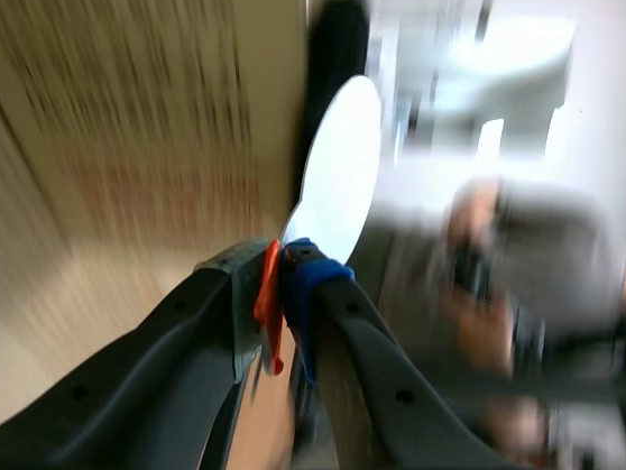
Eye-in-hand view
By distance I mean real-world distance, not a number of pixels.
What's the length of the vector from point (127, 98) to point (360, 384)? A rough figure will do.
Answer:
0.11 meters.
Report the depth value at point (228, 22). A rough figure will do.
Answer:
0.11 meters.
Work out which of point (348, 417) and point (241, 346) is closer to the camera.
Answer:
Point (348, 417).
